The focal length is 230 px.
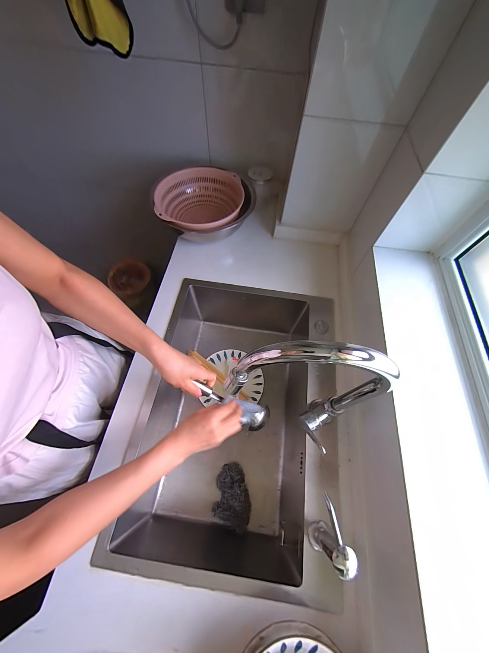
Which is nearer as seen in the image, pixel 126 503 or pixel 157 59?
pixel 126 503

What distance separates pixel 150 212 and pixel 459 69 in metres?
1.154

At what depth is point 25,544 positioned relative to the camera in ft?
0.924

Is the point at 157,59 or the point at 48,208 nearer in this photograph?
the point at 157,59

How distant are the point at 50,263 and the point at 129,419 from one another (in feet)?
1.152

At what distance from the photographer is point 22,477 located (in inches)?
14.25

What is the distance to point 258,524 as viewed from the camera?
59.9 cm

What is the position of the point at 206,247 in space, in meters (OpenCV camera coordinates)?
(-0.120, -0.250, 0.741)

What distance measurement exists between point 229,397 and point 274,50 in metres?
0.936

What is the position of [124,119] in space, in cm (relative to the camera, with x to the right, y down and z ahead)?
(-42.5, -72.9, 82.2)

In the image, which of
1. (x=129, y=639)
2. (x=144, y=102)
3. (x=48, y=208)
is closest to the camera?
(x=129, y=639)

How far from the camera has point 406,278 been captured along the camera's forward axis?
61.7 centimetres

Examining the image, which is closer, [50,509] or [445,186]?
[50,509]

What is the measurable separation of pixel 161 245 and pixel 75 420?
118.5cm

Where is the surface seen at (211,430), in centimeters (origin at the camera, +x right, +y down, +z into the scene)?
(-5.8, 18.5, 41.4)

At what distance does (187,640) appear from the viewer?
382 millimetres

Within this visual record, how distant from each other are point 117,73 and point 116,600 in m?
1.255

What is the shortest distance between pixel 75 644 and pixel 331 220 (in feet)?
3.536

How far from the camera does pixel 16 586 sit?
0.876 ft

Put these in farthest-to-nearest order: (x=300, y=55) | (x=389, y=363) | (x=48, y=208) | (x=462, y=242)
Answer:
1. (x=48, y=208)
2. (x=300, y=55)
3. (x=462, y=242)
4. (x=389, y=363)

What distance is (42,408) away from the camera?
34.1cm

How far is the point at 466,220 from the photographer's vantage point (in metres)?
0.481

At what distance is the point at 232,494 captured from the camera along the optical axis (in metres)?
0.583
